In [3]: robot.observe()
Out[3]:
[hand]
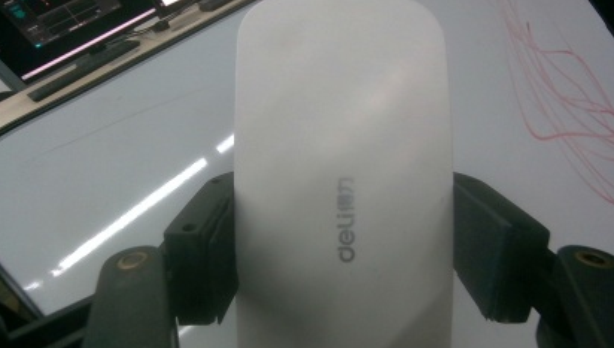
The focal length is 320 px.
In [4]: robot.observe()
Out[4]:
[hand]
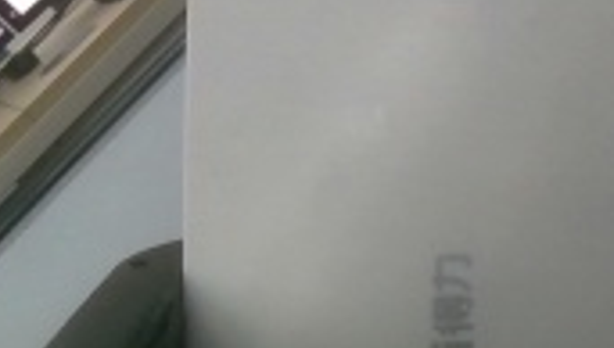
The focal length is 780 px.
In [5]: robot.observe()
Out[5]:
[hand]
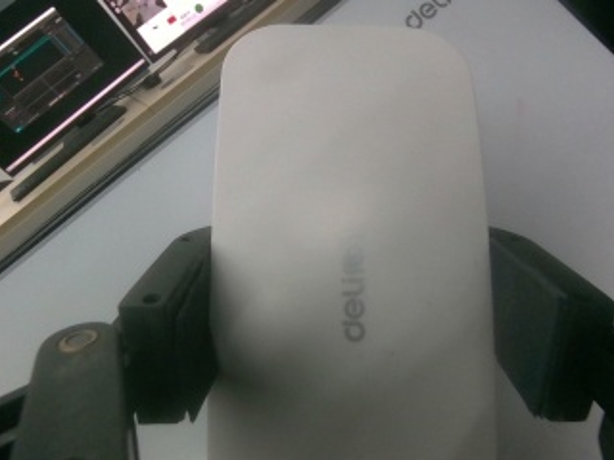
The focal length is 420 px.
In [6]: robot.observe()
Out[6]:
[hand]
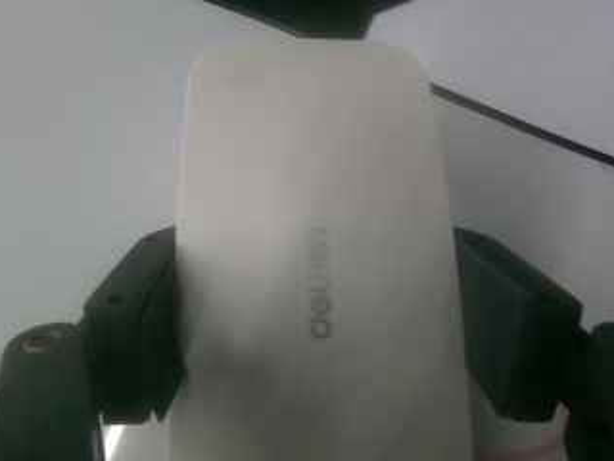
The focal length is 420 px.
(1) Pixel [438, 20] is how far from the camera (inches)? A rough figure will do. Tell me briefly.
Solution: Estimated at 13 inches.
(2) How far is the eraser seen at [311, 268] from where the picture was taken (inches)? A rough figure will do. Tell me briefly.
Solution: Around 3 inches.
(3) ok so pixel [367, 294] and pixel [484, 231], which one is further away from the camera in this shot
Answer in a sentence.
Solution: Pixel [484, 231] is the farther one.
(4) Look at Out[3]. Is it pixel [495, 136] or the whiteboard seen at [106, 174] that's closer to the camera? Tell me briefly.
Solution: The whiteboard seen at [106, 174], by the look of it.
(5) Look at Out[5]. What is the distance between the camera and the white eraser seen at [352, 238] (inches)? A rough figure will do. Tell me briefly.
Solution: Around 4 inches.
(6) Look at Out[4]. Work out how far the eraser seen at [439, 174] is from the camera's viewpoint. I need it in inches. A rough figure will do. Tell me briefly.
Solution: About 3 inches from the camera.
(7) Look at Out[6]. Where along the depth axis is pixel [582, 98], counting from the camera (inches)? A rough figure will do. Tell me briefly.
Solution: Somewhere near 9 inches.
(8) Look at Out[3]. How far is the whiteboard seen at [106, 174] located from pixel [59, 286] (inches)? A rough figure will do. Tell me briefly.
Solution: Roughly 2 inches in a straight line.
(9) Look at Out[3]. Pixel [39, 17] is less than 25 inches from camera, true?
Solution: No.
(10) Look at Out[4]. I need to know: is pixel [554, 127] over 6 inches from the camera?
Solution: No.
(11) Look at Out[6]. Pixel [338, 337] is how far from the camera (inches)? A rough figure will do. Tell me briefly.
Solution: Close to 3 inches.
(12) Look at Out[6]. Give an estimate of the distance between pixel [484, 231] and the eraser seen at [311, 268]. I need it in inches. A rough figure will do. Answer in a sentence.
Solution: My estimate is 6 inches.
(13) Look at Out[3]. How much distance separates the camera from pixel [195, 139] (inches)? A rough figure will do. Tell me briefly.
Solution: 6 inches.
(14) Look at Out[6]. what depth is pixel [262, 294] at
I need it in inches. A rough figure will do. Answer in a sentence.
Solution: Pixel [262, 294] sits about 3 inches away.
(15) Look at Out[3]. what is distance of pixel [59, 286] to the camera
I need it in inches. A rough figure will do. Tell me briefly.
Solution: Looks like 5 inches.
